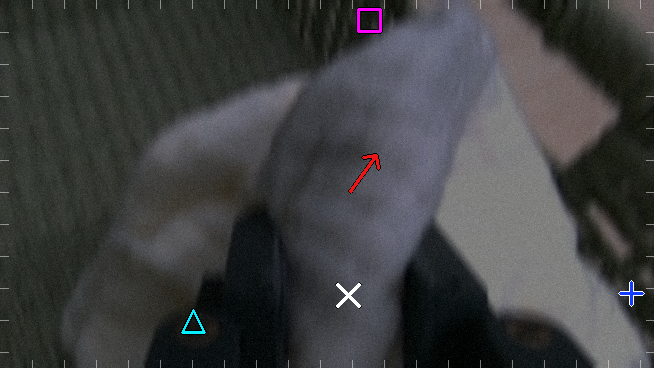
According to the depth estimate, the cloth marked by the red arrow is 8 centimeters from the camera.
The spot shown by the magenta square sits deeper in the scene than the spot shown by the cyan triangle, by 15 centimeters.
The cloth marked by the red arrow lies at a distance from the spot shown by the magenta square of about 15 centimeters.
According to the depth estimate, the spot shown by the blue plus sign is 16 centimeters from the camera.
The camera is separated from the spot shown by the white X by 8 centimeters.
